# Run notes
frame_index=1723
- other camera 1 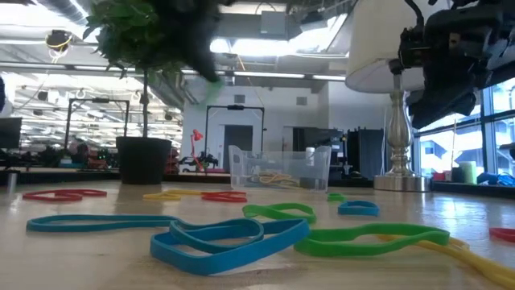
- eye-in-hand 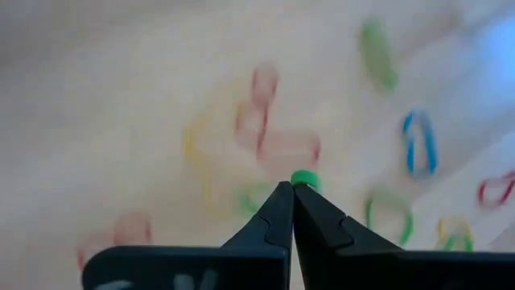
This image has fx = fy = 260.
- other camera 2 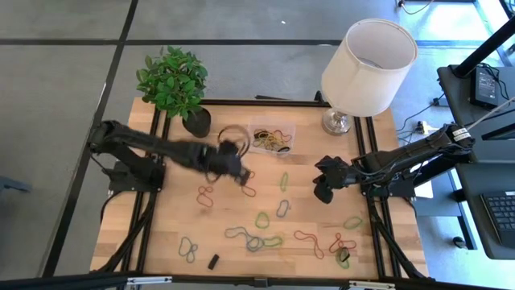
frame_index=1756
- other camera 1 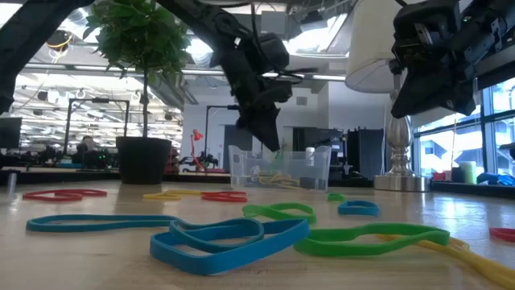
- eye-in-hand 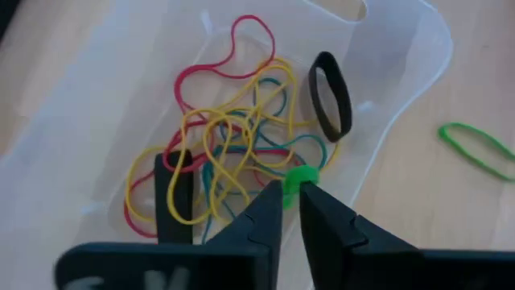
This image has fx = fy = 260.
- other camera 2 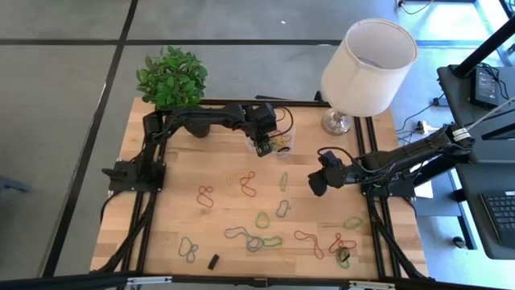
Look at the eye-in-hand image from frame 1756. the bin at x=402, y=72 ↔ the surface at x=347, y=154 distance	3.0 inches
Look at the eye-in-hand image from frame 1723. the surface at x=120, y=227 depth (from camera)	8.6 inches
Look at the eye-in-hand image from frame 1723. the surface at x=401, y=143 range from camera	11.4 inches
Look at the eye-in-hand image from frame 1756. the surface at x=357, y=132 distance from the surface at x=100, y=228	7.4 inches
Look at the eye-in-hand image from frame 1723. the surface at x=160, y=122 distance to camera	9.2 inches
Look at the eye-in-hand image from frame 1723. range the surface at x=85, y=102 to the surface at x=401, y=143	12.4 inches
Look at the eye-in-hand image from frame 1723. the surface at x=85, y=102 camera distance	8.7 inches
